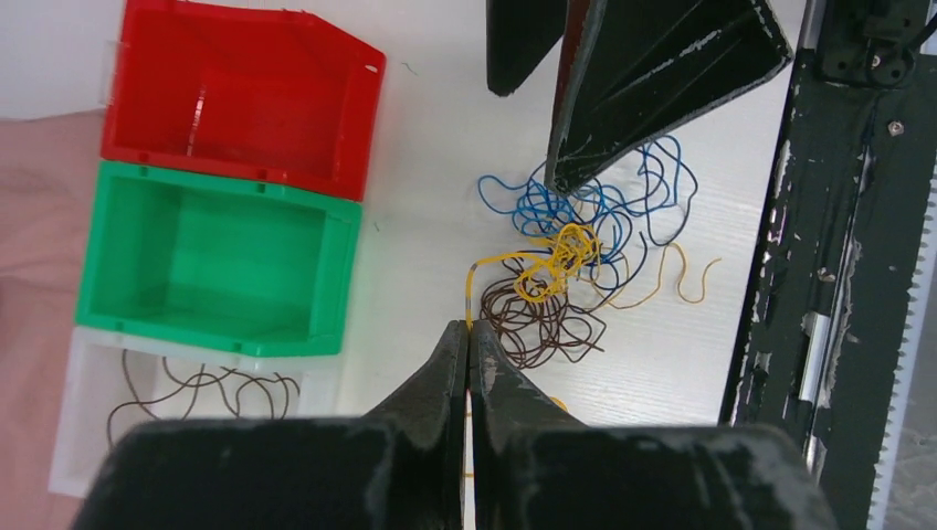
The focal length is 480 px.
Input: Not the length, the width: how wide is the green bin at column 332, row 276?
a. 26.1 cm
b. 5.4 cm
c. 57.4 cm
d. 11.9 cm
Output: d
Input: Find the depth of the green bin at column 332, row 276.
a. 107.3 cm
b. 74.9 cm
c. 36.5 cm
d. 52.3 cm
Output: c
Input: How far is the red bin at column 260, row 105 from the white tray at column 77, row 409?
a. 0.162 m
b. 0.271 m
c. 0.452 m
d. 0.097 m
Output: b
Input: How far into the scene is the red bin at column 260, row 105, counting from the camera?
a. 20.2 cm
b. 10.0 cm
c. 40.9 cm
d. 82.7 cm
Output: c
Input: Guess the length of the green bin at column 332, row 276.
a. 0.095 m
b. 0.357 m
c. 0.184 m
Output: c
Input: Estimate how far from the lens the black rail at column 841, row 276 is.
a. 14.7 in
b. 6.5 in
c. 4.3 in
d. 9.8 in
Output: a
